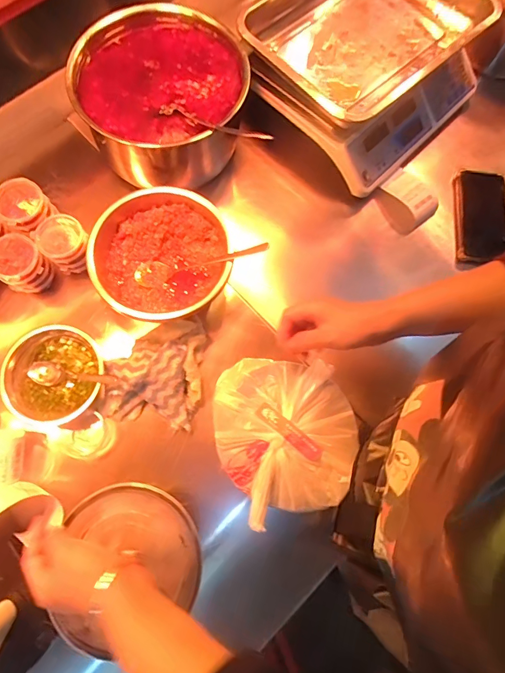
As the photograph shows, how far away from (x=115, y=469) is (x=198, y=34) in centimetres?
64.6

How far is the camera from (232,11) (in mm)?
1048

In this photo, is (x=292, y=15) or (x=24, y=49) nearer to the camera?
(x=24, y=49)

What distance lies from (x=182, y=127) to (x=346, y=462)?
0.489 metres

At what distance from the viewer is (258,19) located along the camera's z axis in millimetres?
863

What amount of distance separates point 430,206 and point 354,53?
282mm

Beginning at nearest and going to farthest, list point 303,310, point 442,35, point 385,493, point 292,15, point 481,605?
1. point 481,605
2. point 385,493
3. point 303,310
4. point 442,35
5. point 292,15

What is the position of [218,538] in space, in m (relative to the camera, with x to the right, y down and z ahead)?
(-0.047, 0.272, 0.541)

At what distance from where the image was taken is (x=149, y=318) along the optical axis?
0.508 m

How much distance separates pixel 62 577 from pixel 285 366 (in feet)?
1.036

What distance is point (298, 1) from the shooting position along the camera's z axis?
756 millimetres

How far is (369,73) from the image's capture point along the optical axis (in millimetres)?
645

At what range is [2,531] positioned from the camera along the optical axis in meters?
0.491

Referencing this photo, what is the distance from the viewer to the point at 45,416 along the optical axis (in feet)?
1.663

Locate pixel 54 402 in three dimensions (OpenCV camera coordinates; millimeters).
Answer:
(-279, 93, 544)

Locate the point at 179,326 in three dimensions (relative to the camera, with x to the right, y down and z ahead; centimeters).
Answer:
(-10.6, -1.4, 56.0)

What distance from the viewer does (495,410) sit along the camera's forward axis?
0.236 meters

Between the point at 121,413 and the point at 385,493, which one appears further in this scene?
the point at 121,413

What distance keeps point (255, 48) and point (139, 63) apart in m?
0.174

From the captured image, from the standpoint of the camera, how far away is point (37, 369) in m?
0.541

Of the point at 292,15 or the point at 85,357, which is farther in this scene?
the point at 292,15

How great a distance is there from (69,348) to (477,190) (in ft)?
2.370

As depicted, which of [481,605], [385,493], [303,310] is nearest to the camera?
[481,605]
